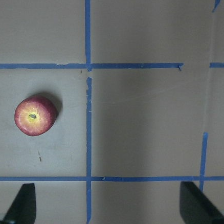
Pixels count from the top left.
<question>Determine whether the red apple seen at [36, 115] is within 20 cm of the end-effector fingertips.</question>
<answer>no</answer>
